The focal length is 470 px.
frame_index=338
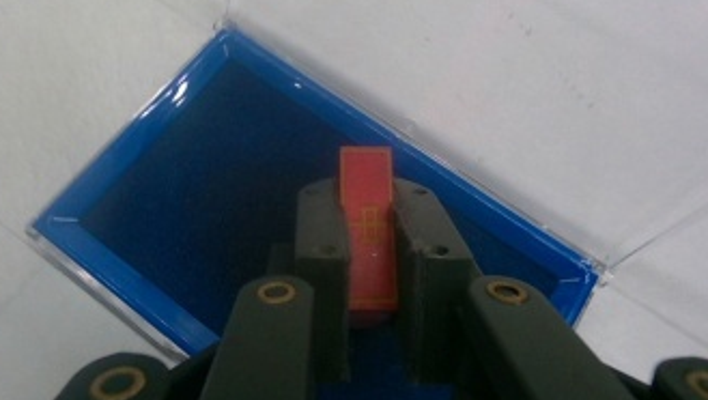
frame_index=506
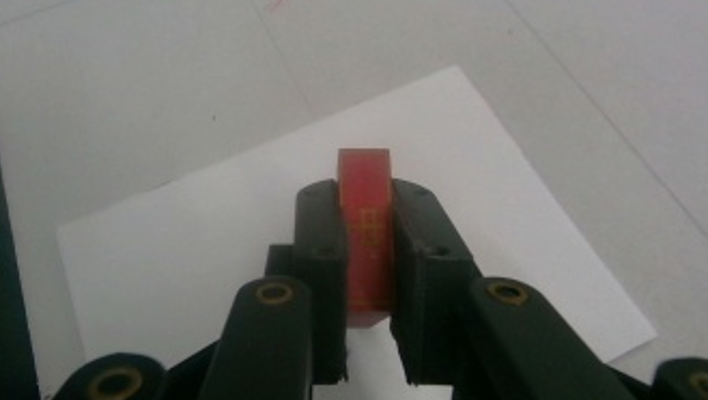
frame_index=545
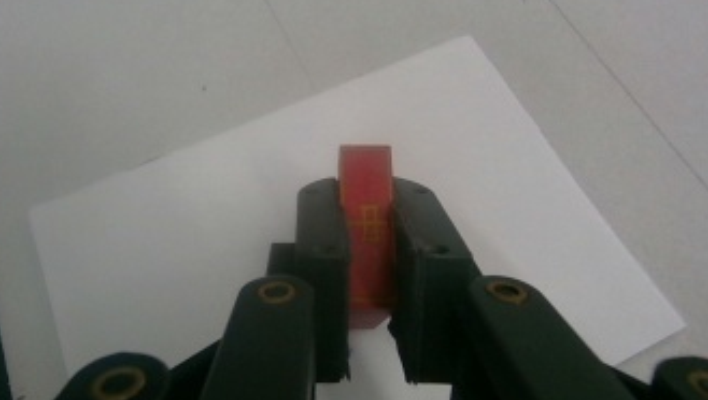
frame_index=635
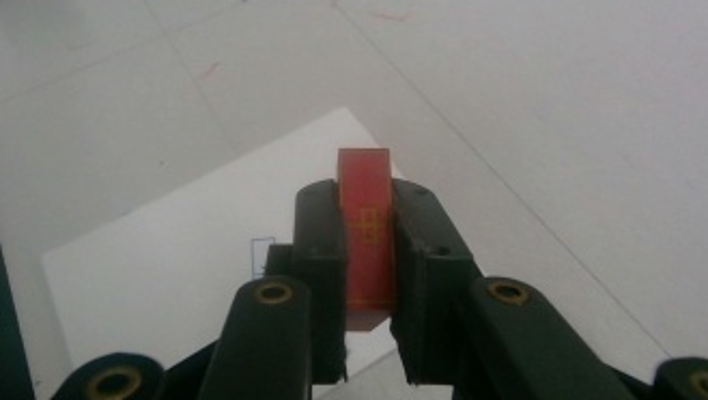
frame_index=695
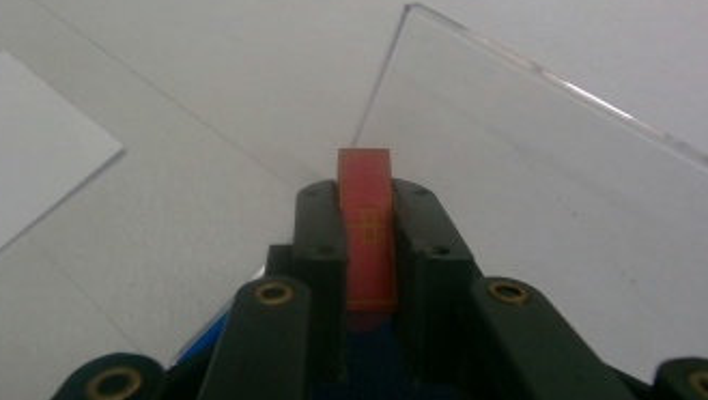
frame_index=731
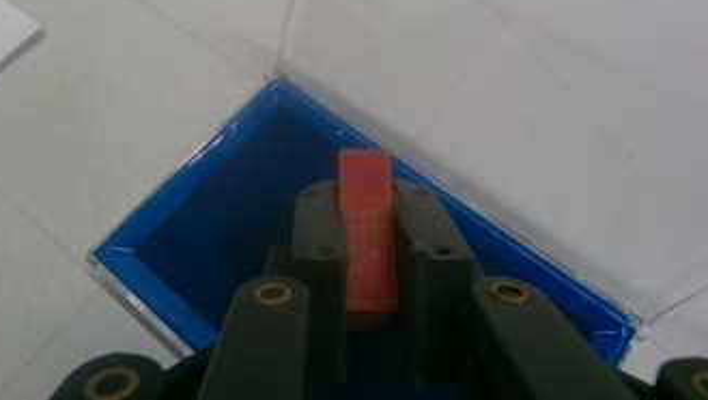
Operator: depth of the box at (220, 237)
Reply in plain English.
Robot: The camera is 13.6 cm from the box at (220, 237).
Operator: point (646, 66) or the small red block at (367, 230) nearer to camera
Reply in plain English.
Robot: The small red block at (367, 230), I think.
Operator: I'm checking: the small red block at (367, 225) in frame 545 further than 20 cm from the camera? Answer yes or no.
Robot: no
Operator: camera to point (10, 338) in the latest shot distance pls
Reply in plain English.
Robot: The depth is 13.7 cm.
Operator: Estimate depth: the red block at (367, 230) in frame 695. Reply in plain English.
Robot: Its depth is about 9.4 cm.
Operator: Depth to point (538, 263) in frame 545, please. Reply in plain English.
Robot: Point (538, 263) in frame 545 sits about 13.2 cm away.
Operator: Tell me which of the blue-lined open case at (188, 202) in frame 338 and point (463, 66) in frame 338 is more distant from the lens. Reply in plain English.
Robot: Point (463, 66) in frame 338 sits farther back.
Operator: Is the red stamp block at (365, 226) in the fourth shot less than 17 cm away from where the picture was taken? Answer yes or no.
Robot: yes
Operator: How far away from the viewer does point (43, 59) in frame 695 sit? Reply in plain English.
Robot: 23.9 cm or so.
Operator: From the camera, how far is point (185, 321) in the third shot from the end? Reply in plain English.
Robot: The camera is 17.2 cm from point (185, 321) in the third shot from the end.
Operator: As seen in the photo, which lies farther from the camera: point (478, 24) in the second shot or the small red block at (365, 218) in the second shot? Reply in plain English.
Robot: The more distant is point (478, 24) in the second shot.
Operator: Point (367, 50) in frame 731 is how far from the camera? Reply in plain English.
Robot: 18.5 cm or so.
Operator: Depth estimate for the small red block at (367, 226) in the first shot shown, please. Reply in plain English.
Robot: I'd say 9.4 cm.
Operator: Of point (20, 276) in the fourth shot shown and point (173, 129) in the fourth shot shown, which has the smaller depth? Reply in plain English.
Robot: Point (20, 276) in the fourth shot shown is closest.
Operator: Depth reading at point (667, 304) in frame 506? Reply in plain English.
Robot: 14.1 cm, roughly.
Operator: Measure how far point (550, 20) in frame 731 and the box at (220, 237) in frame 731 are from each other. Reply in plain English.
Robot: My estimate is 15.7 cm.
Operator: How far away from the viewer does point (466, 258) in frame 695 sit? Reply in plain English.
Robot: It's 7.7 cm away.
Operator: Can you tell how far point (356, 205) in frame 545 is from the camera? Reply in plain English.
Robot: The depth is 9.6 cm.
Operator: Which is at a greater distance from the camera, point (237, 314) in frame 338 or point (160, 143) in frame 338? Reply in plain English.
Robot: Point (160, 143) in frame 338 sits farther back.
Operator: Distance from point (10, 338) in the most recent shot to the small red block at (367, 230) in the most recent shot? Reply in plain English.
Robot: About 12.3 cm.
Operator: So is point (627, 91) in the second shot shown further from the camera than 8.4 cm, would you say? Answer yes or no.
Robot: yes
